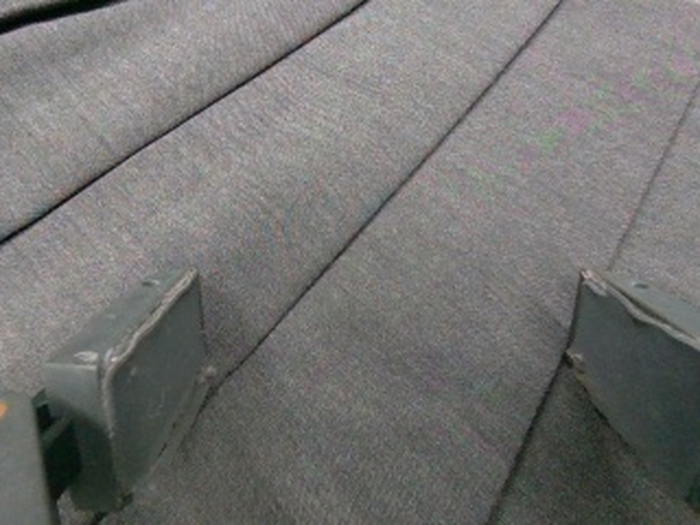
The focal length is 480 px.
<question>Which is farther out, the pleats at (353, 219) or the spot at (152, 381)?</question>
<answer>the pleats at (353, 219)</answer>
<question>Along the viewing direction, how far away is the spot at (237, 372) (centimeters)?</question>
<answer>9.8 cm</answer>
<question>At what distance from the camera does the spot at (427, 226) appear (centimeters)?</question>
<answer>11.8 cm</answer>
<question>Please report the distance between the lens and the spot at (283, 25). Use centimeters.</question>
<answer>15.7 cm</answer>
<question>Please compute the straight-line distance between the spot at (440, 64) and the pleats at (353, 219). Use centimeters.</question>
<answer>6.5 cm</answer>
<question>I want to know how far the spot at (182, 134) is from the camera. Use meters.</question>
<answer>0.135 m</answer>
